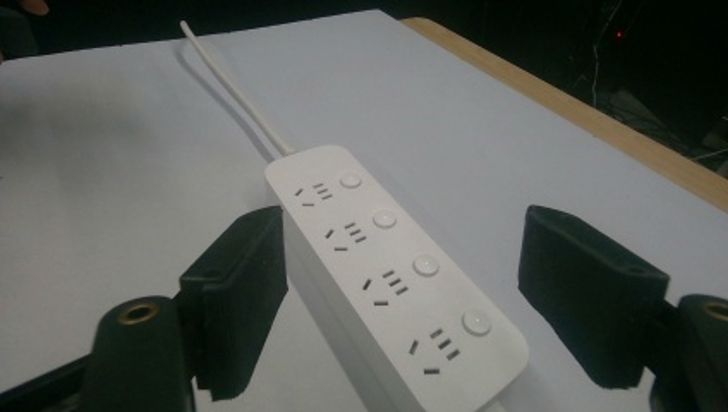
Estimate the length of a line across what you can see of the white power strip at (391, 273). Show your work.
Actual size ≈ 7.2 cm
Opposite edges: (341, 321), (428, 238)
Size in pixels = √((428 - 341)² + (321 - 238)²) = 120 px
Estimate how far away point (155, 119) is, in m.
0.347
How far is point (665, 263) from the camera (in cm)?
27.6
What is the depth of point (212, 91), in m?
0.389
